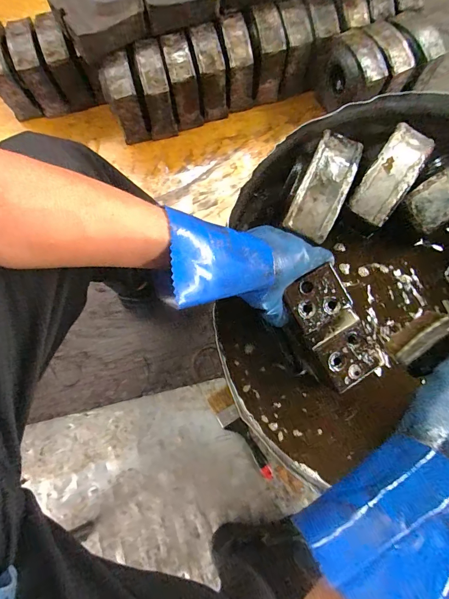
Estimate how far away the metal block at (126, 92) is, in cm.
90.4
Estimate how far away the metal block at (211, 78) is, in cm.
91.9
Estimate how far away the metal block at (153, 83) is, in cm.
91.3
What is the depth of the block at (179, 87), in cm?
90.4
